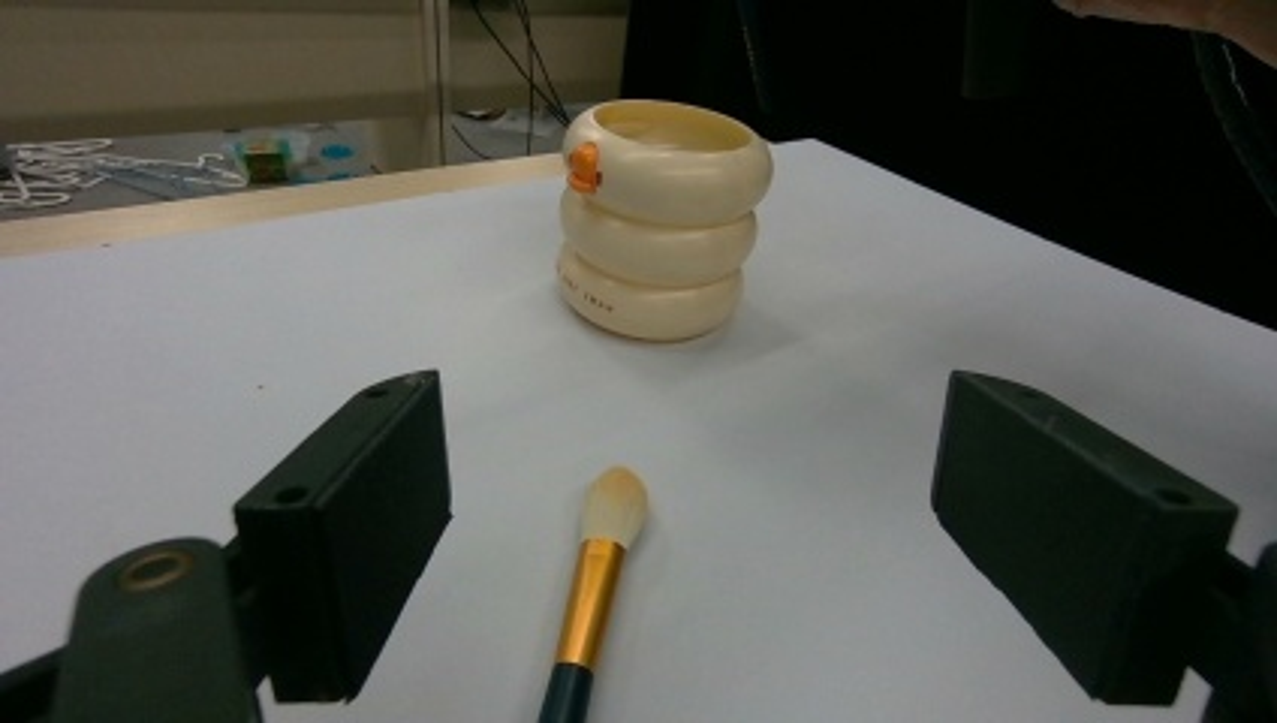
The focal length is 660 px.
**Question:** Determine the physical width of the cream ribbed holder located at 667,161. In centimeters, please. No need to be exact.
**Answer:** 9cm.

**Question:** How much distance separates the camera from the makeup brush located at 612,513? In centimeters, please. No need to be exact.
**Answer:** 23cm.

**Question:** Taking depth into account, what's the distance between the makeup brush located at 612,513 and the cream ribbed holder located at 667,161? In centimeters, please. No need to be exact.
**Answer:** 15cm.

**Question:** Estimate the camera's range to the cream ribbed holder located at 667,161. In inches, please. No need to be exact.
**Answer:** 11in.

